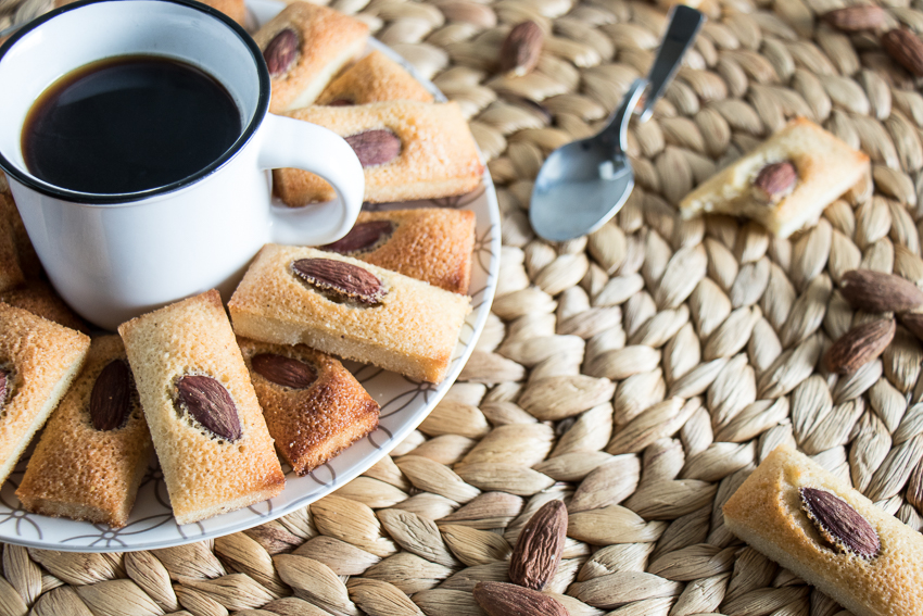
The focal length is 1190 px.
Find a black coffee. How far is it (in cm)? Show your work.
Location: (128, 125)
Edges: (22, 145), (237, 110)
Apparent size = sqrt((237 - 22)^2 + (145 - 110)^2) = 218 px
Actual size: about 5.1 cm
Distance from the camera = focal length * actual size / apparent size = 1190 * 5.1 / 218 = 27.8 cm
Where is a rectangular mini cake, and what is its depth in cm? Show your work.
Location: (348, 310)
Edges: (239, 286), (456, 336)
Apparent size = sqrt((456 - 239)^2 + (336 - 286)^2) = 223 px
Actual size: about 5.3 cm
Distance from the camera = focal length * actual size / apparent size = 1190 * 5.3 / 223 = 28.3 cm
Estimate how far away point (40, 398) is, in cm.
26.8
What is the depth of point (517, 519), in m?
0.30
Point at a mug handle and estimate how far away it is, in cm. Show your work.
Location: (320, 163)
Edges: (294, 120), (330, 241)
Apparent size = sqrt((330 - 294)^2 + (241 - 120)^2) = 126 px
Actual size: about 3.0 cm
Distance from the camera = focal length * actual size / apparent size = 1190 * 3.0 / 126 = 28.3 cm
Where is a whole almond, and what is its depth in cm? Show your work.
Location: (340, 279)
Edges: (292, 263), (383, 294)
Apparent size = sqrt((383 - 292)^2 + (294 - 263)^2) = 96 px
Actual size: about 2.3 cm
Distance from the camera = focal length * actual size / apparent size = 1190 * 2.3 / 96 = 28.5 cm
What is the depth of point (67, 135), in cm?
27.5
